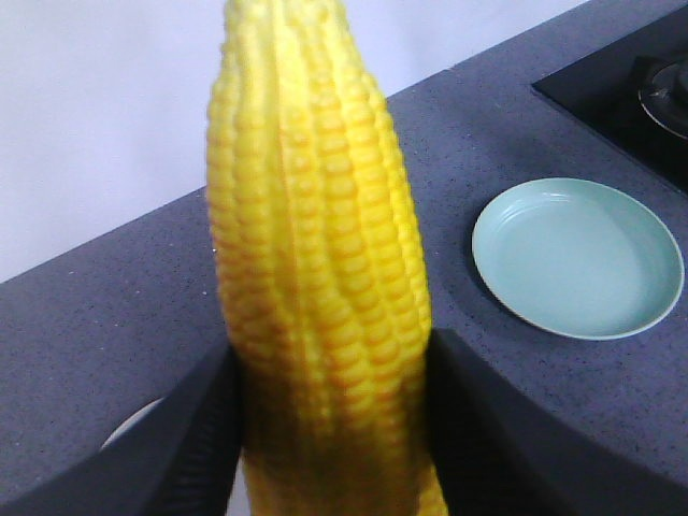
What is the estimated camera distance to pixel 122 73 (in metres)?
0.537

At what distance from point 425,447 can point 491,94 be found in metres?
0.689

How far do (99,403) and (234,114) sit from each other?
49.6 cm

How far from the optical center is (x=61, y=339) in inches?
22.09

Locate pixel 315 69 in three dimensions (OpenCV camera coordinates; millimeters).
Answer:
(-3, -29, 93)

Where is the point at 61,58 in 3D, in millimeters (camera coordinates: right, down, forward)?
(-251, -167, 499)

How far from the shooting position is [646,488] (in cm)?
6.3

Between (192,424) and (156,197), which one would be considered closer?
(192,424)

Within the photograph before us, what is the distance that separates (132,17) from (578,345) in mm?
525

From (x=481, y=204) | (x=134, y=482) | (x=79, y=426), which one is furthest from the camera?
(x=481, y=204)

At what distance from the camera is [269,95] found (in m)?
0.092

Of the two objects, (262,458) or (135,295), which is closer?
(262,458)

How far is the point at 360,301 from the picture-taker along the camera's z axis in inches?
3.80

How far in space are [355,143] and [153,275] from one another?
1.786 ft

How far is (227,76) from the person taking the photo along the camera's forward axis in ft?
0.316

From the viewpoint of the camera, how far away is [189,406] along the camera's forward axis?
0.088 metres

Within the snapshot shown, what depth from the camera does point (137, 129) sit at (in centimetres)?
58.3

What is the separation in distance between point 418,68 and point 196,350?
486 millimetres

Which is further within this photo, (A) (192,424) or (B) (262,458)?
(B) (262,458)

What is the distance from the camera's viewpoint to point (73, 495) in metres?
0.066

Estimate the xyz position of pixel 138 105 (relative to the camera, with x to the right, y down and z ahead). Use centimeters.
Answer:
(-20.4, -13.9, 56.6)

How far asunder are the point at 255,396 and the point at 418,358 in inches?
1.32

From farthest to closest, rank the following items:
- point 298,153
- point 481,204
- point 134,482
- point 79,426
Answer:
point 481,204 > point 79,426 > point 298,153 > point 134,482
